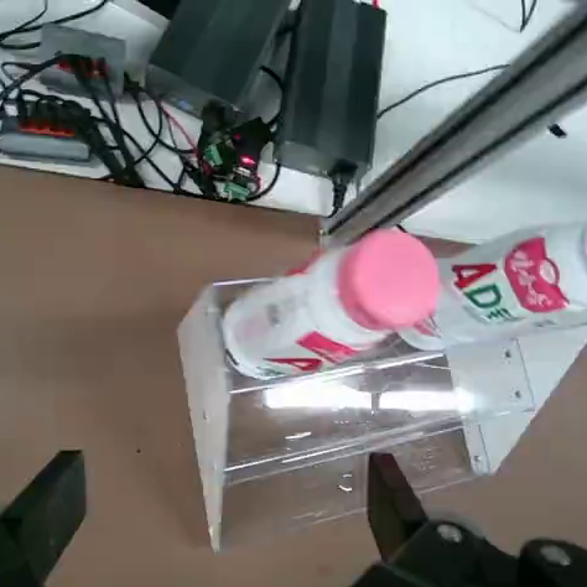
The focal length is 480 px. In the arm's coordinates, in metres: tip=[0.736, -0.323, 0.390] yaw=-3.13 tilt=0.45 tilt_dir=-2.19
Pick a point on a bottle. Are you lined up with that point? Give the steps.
Bottle: pixel (338, 304)
Spot straight below the gripper: (156, 429)
Error right in the image: about 0.063 m
Error up in the image: about 0.066 m
Image right, in the arm's axes = (cos(yaw), sin(yaw)) = (cos(-3.13), sin(-3.13)) = (-1.000, -0.012)
Image up, in the arm's axes = (-sin(yaw), cos(yaw)) = (0.012, -1.000)
Move = error right * image right + error up * image up = 0.063 * (-1.000, -0.012) + 0.066 * (0.012, -1.000) = (-0.062, -0.067) m
New position = tip + move = (0.736, -0.323) + (-0.062, -0.067) = (0.674, -0.390) m
Length of the move = sqrt((-0.062)^2 + (-0.067)^2) = 0.091 m
Lined up (within 0.02 m)? 0.091 >= 0.02, so no
